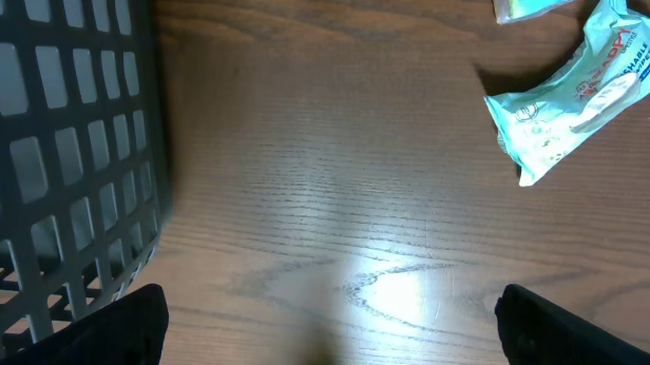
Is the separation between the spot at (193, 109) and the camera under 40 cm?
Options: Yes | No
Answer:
Yes
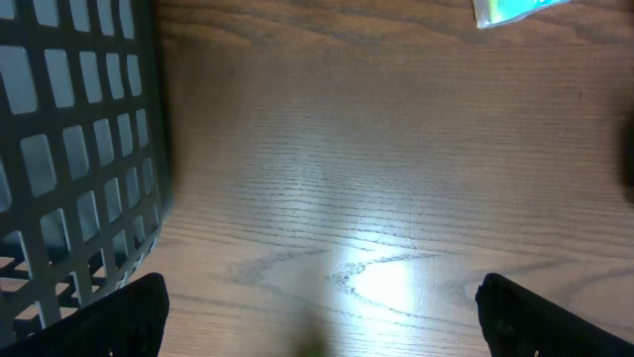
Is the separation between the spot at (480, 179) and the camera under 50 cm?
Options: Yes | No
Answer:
Yes
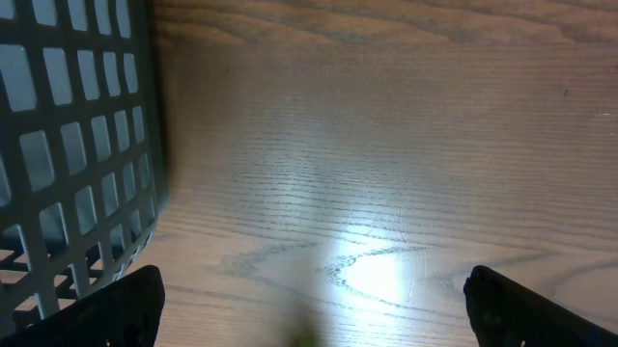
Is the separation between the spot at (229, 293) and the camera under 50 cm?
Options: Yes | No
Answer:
Yes
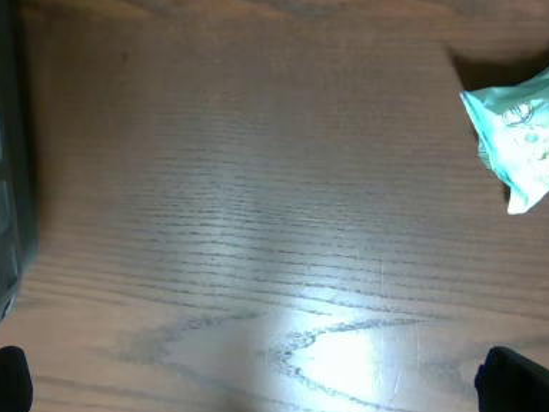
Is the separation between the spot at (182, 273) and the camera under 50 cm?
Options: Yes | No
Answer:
Yes
